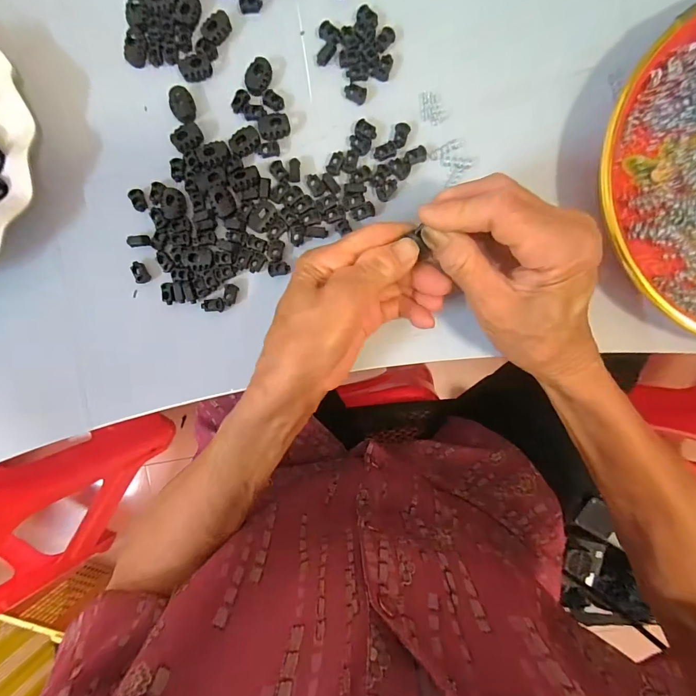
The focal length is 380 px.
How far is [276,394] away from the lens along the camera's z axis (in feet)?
0.71

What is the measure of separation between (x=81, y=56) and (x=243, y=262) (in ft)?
0.62

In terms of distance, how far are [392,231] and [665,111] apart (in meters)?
0.19

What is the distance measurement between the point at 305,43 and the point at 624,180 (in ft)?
0.77

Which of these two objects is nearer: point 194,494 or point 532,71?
point 194,494

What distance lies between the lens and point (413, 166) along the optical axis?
27.1 cm

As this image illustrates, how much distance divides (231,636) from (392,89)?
1.153 feet

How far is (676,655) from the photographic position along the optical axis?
25.1cm

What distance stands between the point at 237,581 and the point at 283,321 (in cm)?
16.5

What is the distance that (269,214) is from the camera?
0.879 ft

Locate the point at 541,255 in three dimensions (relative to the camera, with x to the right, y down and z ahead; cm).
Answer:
(9.5, -4.6, 19.7)

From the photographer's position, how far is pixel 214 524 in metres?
0.25

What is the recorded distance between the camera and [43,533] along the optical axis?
1160 mm

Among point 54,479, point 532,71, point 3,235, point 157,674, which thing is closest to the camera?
point 157,674

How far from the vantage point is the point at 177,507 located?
10.01 inches

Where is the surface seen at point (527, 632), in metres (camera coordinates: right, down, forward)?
(0.091, 0.146, 0.203)

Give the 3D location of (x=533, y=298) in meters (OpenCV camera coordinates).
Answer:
(0.096, -0.026, 0.207)

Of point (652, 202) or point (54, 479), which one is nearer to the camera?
point (652, 202)

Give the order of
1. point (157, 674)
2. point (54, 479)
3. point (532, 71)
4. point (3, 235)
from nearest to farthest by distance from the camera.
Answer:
point (157, 674) < point (3, 235) < point (532, 71) < point (54, 479)

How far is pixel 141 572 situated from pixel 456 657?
0.20 m

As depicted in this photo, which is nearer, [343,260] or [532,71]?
[343,260]

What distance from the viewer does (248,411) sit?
0.22 meters

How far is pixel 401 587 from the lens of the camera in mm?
224
